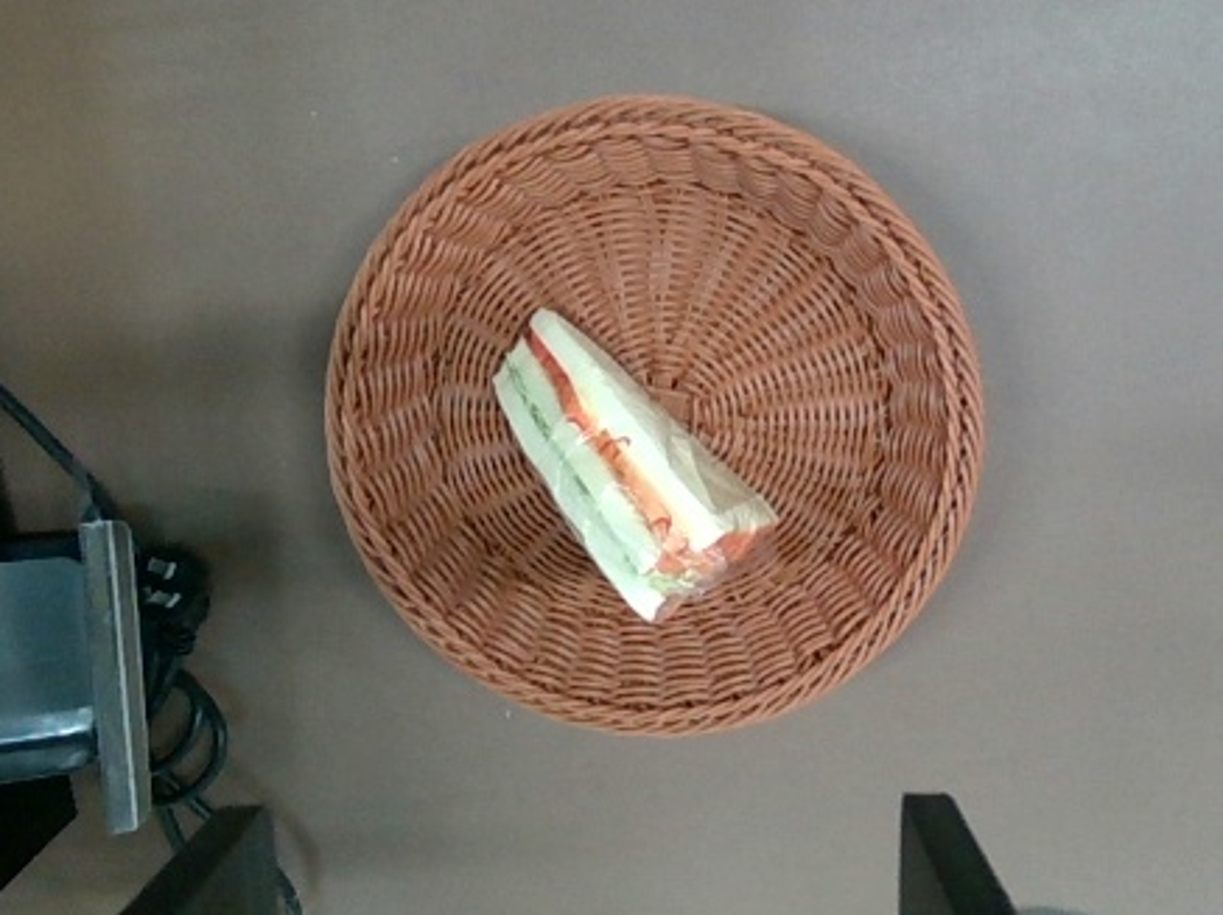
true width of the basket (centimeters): 29.5
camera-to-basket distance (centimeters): 51.8
